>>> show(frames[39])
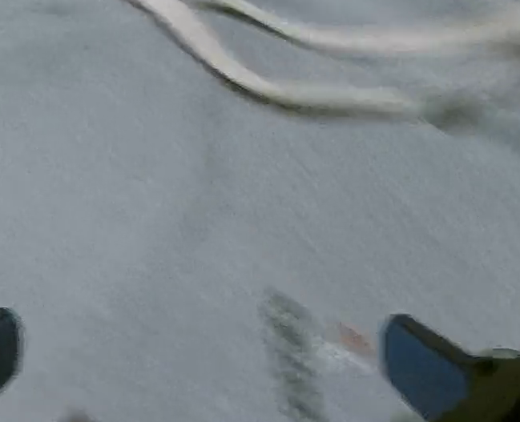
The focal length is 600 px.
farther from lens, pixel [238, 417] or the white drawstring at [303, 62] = The white drawstring at [303, 62].
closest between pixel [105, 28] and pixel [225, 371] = Pixel [225, 371].
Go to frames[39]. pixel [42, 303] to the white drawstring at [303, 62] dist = 17 cm.
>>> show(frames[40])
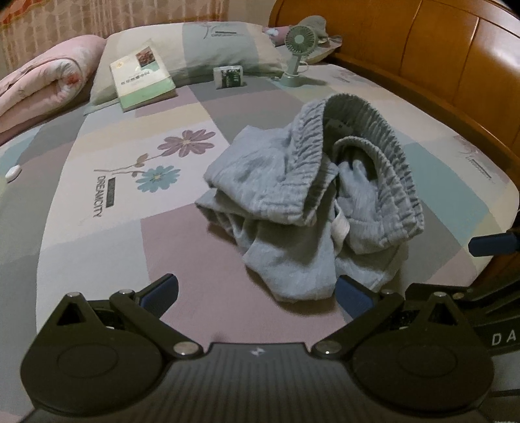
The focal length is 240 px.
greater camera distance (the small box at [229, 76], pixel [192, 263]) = The small box at [229, 76].
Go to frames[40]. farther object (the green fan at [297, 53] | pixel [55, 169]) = The green fan at [297, 53].
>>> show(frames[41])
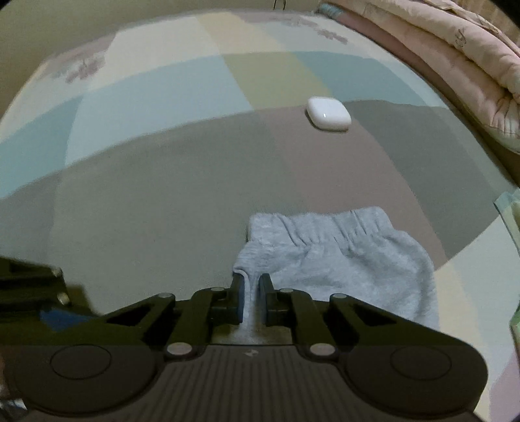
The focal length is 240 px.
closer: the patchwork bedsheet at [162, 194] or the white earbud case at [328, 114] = The patchwork bedsheet.
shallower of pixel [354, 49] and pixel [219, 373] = Pixel [219, 373].
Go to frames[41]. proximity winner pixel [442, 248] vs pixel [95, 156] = Pixel [442, 248].
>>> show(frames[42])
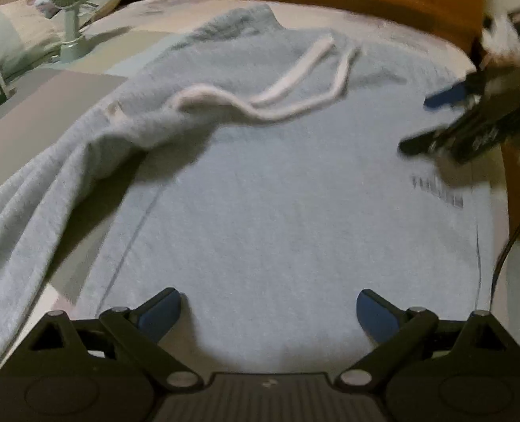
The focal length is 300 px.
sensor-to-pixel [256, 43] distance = 33 cm.
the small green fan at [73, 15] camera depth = 38 cm.
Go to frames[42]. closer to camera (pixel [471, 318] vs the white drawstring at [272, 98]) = Pixel [471, 318].
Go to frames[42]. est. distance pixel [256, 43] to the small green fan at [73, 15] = 38 cm.
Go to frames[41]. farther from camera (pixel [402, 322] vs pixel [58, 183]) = Pixel [58, 183].
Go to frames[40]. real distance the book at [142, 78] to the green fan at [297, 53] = 47 cm.
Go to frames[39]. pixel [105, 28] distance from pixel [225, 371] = 18 cm.
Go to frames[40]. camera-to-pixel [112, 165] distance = 38 cm.
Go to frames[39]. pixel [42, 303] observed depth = 21 cm.
